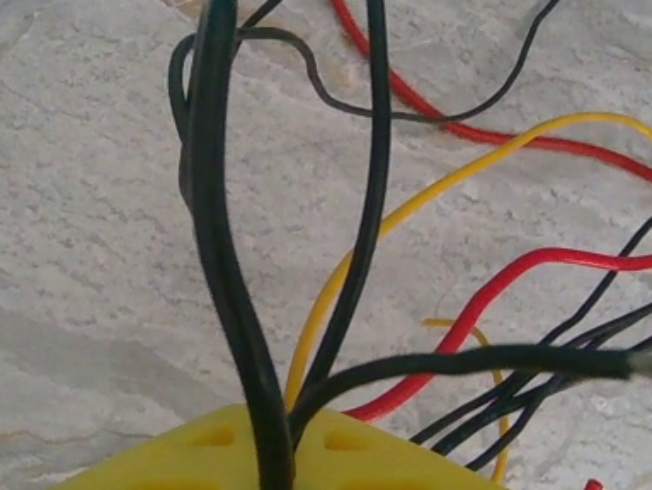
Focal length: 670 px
What's the distance to pixel (458, 106) from the camera position? Give it in cm. Roughly is fine. Just the number.
18
What depth would a depth sensor at the camera report for pixel (594, 51)? Give it in cm. Roughly is fine. Just the number.
19
Is the gap between the camera and pixel (501, 45) smaller than 10 centimeters?
No
How far back from the lens is pixel (0, 143)? Give it in cm. Roughly is fine. Just the number.
16
Say the depth of pixel (46, 477). Give it in cm. Roughly is fine. Just the number.
16
Tell me the distance between the camera and pixel (487, 436). Give it in cm. Roughly is fine. Just the number.
18
What's the camera depth reading for pixel (259, 177)? Give it in cm. Roughly is fine. Just the number.
17
How far is pixel (501, 45) to pixel (458, 106)? Give it in cm. Roughly is fine. Just the number.
2
